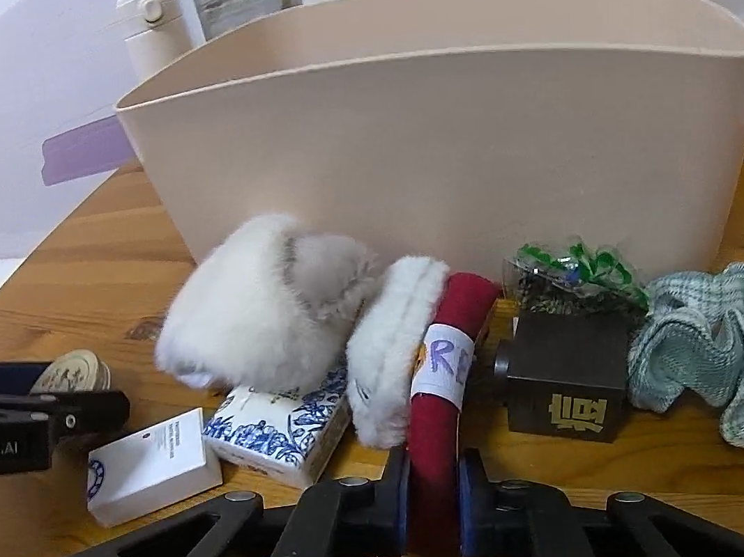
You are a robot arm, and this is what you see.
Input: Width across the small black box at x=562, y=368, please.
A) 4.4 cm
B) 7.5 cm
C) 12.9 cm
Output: A) 4.4 cm
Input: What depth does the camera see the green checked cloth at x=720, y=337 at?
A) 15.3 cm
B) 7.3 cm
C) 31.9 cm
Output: A) 15.3 cm
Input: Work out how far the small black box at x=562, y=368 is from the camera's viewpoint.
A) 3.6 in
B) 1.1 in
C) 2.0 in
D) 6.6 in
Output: D) 6.6 in
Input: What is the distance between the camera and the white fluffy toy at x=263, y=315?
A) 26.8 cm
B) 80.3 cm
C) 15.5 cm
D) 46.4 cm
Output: C) 15.5 cm
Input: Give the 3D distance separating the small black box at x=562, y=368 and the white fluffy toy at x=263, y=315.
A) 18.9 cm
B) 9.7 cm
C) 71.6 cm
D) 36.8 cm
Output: B) 9.7 cm
